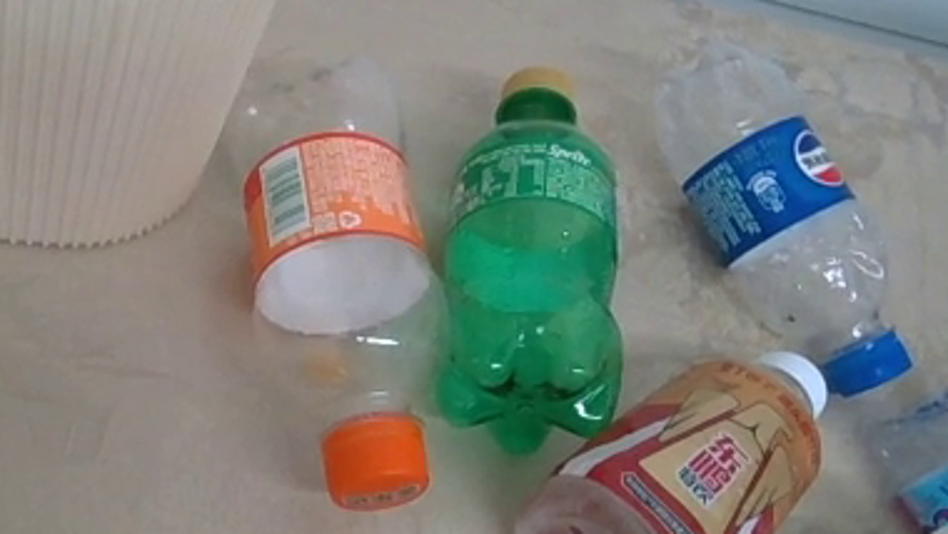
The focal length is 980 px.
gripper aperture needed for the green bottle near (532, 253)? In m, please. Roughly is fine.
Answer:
roughly 0.06 metres
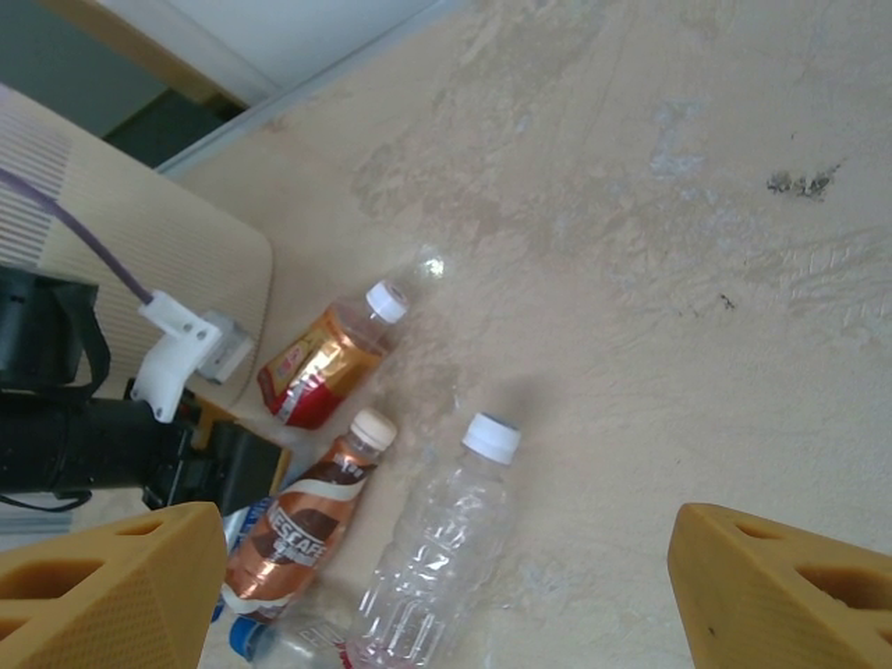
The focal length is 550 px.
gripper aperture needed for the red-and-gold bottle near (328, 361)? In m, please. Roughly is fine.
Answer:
roughly 0.05 metres
